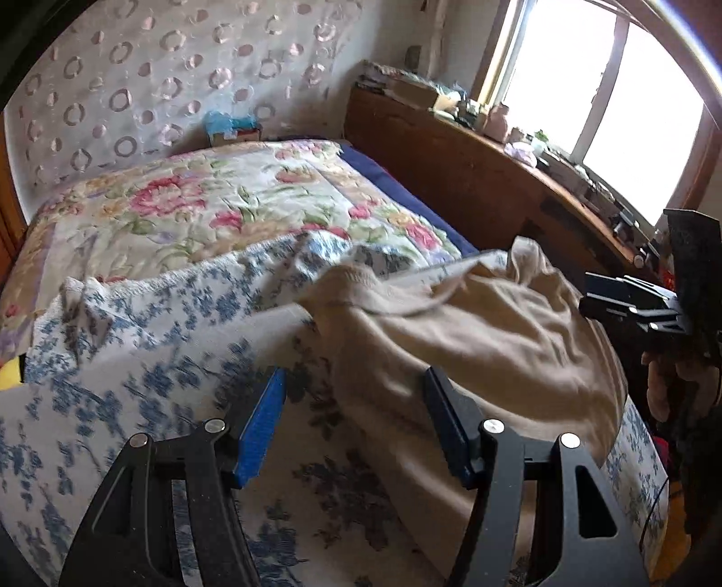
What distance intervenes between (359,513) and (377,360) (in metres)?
0.079

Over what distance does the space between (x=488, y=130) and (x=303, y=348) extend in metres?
1.654

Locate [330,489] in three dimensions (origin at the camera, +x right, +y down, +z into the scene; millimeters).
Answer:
(-11, 90, 116)

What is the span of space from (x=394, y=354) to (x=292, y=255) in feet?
1.519

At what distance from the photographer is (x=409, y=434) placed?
114mm

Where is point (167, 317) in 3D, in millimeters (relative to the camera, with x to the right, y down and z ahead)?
(-334, 22, 423)

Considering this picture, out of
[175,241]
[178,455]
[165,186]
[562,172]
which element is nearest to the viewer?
[178,455]

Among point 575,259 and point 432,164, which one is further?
point 432,164

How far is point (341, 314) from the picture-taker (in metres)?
0.145

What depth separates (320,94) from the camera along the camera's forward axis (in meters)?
1.516

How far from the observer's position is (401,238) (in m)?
0.736

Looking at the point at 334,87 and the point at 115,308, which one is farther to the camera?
the point at 334,87

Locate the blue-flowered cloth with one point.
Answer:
(135, 342)

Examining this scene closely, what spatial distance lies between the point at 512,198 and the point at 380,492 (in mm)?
1337

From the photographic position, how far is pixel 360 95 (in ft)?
5.131

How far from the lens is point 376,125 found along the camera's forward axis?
156.6 centimetres

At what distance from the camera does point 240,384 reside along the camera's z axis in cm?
14.5

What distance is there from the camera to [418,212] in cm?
89.0
